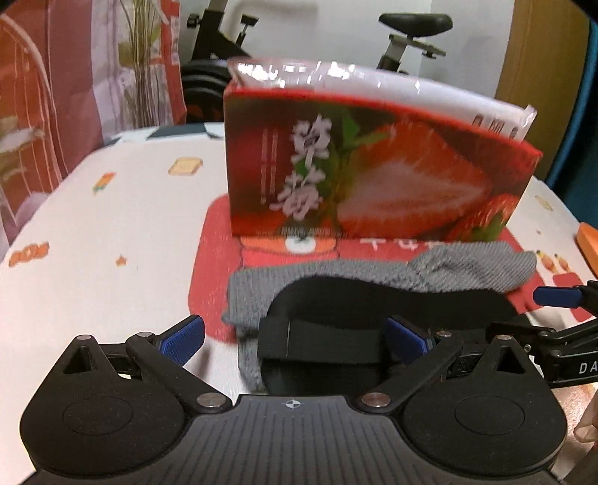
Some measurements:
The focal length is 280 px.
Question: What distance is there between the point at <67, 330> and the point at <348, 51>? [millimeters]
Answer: The distance is about 1213 millimeters.

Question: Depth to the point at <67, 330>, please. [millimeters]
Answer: Maybe 156 millimeters.

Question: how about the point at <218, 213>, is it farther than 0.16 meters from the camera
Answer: Yes

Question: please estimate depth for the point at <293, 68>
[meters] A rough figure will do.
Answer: The camera is 0.17 meters from the point at <293, 68>.

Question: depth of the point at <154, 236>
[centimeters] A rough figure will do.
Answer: Roughly 24 centimeters from the viewpoint.

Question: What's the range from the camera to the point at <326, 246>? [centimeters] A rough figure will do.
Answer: 25 centimeters or so.

